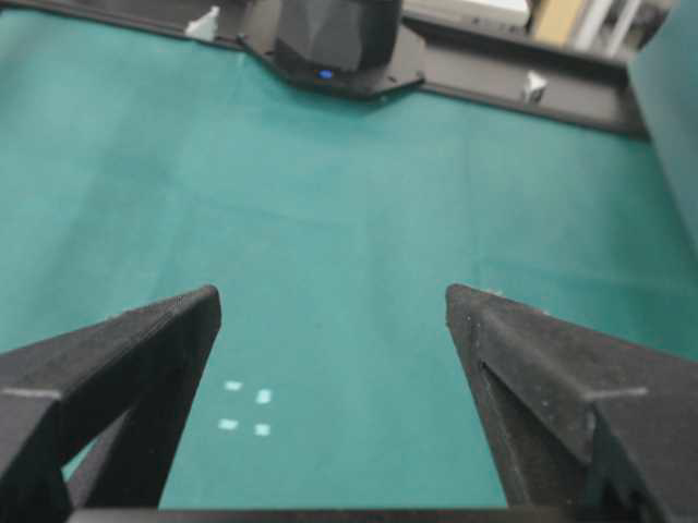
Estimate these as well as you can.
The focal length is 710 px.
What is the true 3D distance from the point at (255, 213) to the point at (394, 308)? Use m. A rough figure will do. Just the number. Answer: 0.14
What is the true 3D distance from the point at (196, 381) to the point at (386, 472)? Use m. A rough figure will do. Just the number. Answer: 0.31
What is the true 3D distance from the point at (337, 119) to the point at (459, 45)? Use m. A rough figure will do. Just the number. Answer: 0.23
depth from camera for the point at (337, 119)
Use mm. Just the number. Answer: 677
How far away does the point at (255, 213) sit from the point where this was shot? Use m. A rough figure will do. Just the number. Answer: 0.56
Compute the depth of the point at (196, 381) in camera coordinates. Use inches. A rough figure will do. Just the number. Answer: 6
